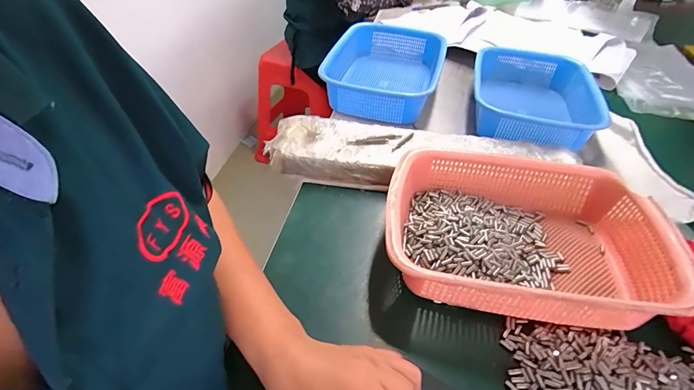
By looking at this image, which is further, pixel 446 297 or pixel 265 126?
pixel 265 126

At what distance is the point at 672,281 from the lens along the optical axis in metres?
0.363

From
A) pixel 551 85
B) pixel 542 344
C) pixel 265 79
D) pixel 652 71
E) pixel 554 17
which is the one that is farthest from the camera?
pixel 265 79

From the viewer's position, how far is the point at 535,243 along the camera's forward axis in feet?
1.549

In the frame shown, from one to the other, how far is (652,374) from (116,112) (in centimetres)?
48.2

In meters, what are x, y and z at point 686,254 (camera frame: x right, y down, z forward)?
(0.330, 0.058, 0.367)

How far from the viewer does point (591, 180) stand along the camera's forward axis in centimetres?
47.8

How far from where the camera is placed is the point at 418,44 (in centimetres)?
79.5

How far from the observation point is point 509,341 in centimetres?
37.9

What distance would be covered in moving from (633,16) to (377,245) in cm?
111.9

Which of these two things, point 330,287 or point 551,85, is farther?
point 551,85

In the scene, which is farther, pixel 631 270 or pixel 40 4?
pixel 631 270

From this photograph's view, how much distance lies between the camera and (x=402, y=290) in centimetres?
42.4

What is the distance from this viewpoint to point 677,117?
2.386 feet

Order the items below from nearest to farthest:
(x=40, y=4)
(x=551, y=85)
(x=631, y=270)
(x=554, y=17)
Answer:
(x=40, y=4), (x=631, y=270), (x=551, y=85), (x=554, y=17)

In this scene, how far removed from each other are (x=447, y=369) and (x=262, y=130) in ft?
4.513

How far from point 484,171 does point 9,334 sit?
1.583ft

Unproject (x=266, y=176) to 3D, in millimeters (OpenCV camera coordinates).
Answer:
(-369, -82, 1715)

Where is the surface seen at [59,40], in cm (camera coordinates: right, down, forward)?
(-15.1, -8.1, 19.6)

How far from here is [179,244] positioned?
24.1cm

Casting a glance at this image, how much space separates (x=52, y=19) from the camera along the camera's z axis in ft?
0.639

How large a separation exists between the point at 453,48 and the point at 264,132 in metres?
0.937

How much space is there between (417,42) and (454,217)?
0.482m
